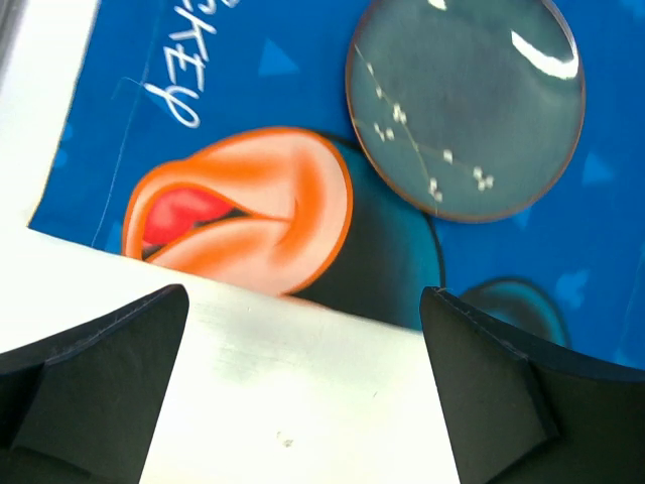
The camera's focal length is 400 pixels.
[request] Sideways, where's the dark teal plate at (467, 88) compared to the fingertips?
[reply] right: 5.3 in
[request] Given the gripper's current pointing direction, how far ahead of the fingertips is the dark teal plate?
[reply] 9.6 in
